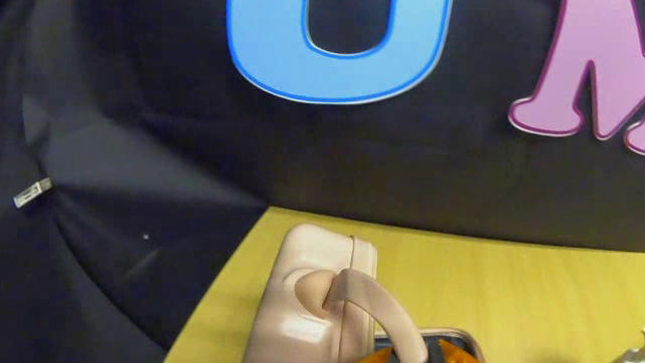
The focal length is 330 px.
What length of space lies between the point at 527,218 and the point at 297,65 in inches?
19.35

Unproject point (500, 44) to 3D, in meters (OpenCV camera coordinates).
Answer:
(0.210, -0.208, 0.338)

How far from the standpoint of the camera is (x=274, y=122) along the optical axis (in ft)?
1.697

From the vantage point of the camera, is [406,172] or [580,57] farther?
[406,172]

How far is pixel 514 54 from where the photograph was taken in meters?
0.339

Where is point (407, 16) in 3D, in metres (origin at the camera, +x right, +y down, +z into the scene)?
(0.087, -0.234, 0.346)

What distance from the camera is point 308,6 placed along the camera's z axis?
0.364 m

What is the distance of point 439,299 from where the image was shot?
0.495m

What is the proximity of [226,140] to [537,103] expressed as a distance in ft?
1.679

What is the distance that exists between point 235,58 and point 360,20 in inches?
7.46

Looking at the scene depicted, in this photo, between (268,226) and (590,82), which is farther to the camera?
(268,226)

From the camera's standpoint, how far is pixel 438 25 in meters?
0.345

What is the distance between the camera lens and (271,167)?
1.980ft

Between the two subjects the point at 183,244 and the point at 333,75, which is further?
the point at 183,244

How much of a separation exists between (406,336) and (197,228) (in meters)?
0.724

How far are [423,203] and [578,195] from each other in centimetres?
28.5

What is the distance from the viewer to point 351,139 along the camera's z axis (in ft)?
1.661

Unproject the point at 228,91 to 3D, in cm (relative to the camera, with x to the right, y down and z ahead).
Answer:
(-15.9, -15.9, 48.9)

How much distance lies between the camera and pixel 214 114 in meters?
0.531

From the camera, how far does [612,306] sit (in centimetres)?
39.6

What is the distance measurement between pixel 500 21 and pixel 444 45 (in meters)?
0.082
